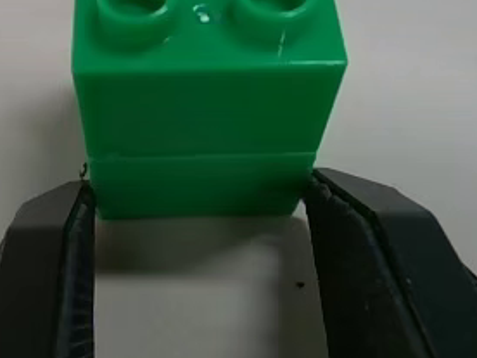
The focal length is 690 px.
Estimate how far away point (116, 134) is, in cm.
9.4
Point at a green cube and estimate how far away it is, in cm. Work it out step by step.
Location: (206, 49)
Edge pixels: (73, 47), (342, 43)
Size in pixels = sqrt((342 - 73)^2 + (47 - 43)^2) = 269 px
True size: about 3.4 cm
Depth = focal length * true size / size in pixels = 690 * 3.4 / 269 = 8.7 cm
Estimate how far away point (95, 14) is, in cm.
9.0
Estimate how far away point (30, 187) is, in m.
0.108
